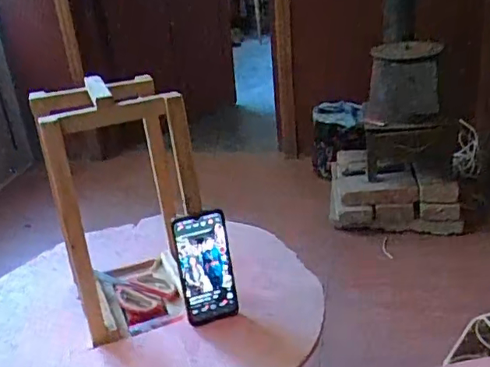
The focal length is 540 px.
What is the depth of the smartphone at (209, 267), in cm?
76.2
